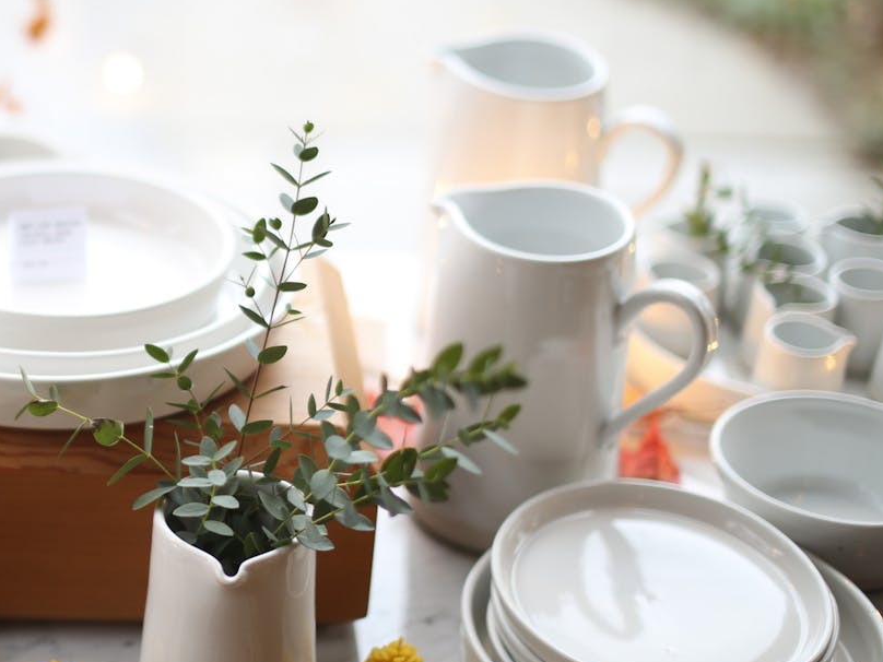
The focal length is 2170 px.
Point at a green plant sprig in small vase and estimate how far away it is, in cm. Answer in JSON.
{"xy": [296, 460], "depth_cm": 121.0}
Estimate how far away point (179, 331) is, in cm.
124.8
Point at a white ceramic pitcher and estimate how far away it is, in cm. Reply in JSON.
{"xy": [550, 334], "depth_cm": 125.7}
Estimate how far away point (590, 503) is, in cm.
127.4
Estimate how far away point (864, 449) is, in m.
1.334
